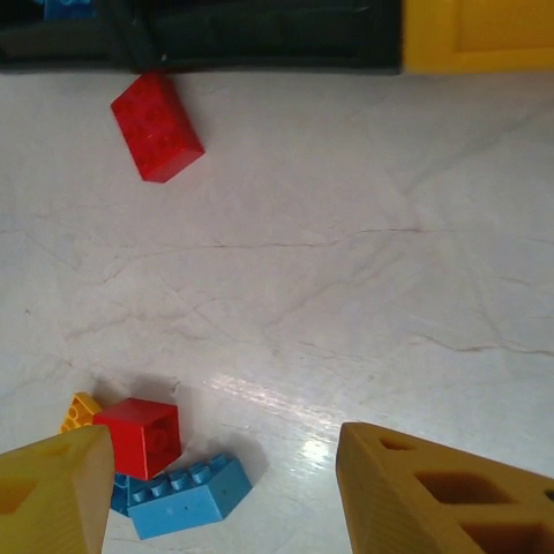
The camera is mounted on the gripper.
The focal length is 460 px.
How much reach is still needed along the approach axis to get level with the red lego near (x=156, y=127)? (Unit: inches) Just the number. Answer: 6.9
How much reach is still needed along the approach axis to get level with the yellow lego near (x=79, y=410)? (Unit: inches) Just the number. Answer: 5.9
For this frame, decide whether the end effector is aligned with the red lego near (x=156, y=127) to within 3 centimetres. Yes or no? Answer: No.
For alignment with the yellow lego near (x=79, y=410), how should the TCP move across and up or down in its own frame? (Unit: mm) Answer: 88 to the left; 126 down
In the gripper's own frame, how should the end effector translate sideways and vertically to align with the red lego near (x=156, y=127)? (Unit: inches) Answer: 1.3 to the left; 1.6 up
